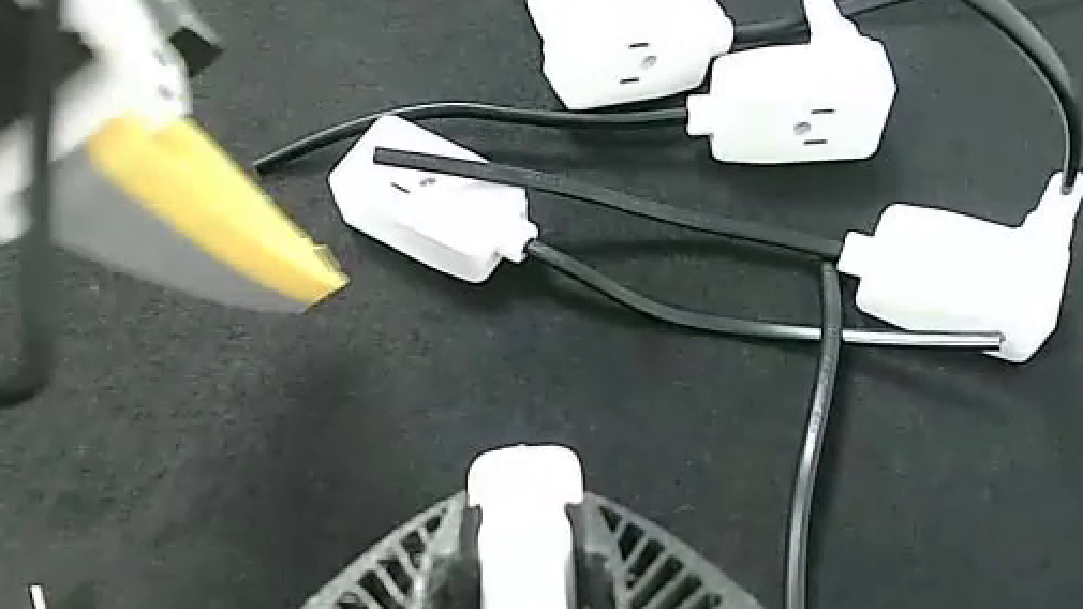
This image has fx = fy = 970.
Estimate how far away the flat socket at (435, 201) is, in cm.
27.0
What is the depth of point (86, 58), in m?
0.15
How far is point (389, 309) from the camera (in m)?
0.27
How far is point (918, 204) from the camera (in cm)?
28.6
